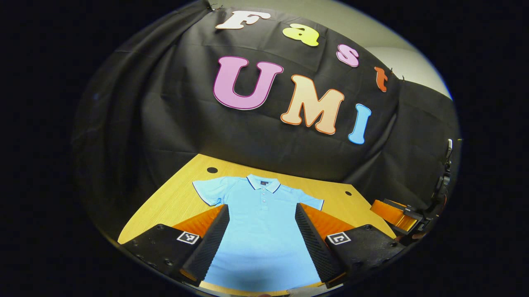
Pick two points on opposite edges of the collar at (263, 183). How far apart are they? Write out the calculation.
True size ≈ 14.1 cm
Endpoints: (248, 181), (279, 186)
Size in the image = √((279 − 248)² + (186 − 181)²) = 31 px
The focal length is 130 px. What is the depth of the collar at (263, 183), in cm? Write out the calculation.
Depth = focal length × true size ÷ size in the image = 130 × 14.1 ÷ 31 = 59.1 cm
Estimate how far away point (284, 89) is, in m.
0.565
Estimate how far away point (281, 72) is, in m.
0.529
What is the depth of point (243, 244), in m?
0.272
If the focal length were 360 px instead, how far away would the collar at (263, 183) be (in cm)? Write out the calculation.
Depth = focal length × true size ÷ size in the image = 360 × 14.1 ÷ 31 = 163.7 cm
